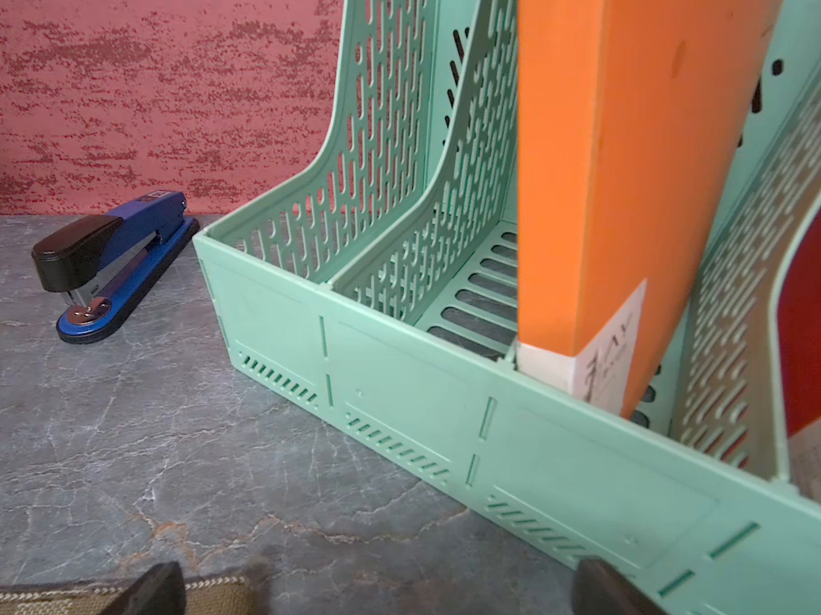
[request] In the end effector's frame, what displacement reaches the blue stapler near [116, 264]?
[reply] 19.5 cm left; 0.5 cm up; 24.2 cm forward
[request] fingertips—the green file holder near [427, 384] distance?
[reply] About 8.5 cm
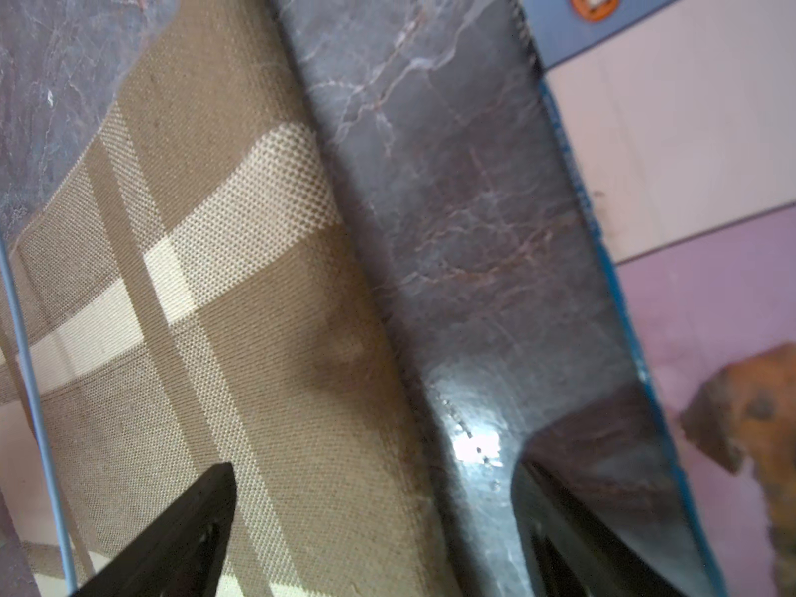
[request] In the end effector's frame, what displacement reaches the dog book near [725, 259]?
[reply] 6.7 cm right; 6.5 cm up; 0.3 cm back
